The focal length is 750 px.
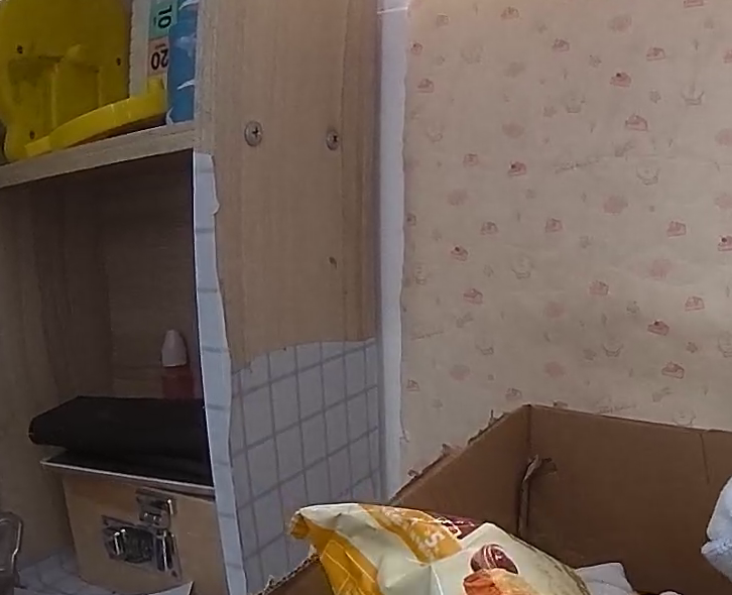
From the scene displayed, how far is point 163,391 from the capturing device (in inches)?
18.34

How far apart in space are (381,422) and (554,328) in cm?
11.7

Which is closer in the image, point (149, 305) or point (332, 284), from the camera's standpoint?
point (332, 284)

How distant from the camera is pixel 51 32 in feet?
1.293

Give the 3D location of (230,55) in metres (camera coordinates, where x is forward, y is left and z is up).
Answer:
(0.299, 0.059, 0.101)

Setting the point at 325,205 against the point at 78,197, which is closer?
the point at 325,205

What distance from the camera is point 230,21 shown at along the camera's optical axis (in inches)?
11.69

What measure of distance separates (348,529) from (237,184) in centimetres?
18.0

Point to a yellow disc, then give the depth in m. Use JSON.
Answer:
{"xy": [47, 55], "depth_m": 0.393}

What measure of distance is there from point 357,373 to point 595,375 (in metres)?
0.125

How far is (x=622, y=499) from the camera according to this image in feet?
1.157

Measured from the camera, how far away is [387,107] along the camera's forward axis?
1.313 feet

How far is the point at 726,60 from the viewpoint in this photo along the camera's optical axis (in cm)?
31.4

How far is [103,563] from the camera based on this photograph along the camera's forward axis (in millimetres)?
417

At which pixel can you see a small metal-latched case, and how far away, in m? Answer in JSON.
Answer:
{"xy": [148, 522], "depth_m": 0.388}

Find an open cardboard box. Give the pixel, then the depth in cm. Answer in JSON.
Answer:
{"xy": [632, 449], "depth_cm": 34.8}

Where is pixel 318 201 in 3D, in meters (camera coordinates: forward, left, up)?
(0.362, 0.024, 0.047)

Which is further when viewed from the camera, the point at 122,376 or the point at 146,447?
the point at 122,376

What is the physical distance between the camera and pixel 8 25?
0.366 meters

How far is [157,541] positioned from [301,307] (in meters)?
0.154
